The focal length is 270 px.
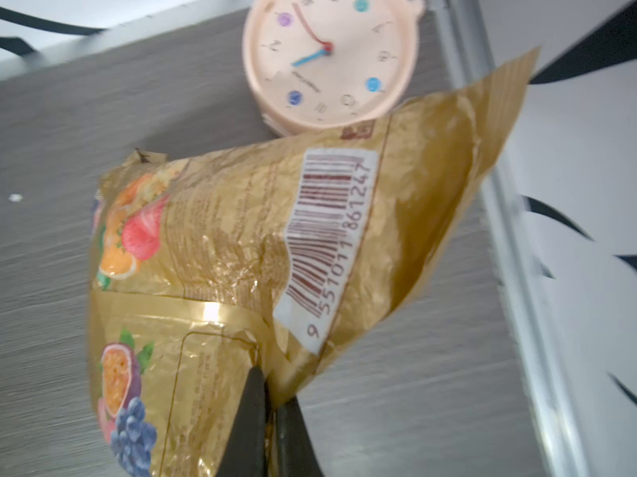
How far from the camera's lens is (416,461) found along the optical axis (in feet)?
0.720

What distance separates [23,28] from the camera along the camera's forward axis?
22.1cm

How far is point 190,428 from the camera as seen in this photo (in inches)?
4.05

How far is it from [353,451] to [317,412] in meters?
0.039

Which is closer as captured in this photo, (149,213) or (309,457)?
(309,457)

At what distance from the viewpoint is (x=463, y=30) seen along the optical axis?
0.250 m

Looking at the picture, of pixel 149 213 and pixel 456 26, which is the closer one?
pixel 149 213

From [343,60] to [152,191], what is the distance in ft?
0.537

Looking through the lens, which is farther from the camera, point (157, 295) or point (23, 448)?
point (23, 448)

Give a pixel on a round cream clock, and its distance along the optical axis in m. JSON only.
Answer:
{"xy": [330, 62], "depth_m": 0.205}

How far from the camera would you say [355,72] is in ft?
0.676

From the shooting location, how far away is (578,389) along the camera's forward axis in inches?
10.08

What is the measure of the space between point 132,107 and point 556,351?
435mm

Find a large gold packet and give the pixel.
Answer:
[232,231]

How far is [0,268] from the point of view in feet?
0.710

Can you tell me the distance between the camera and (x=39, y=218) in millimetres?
221

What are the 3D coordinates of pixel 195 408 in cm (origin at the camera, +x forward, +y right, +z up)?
(10.4, -5.1, -6.5)

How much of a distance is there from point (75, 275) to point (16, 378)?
10.2 cm

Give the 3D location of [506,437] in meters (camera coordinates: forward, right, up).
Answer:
(0.225, 0.144, -0.144)
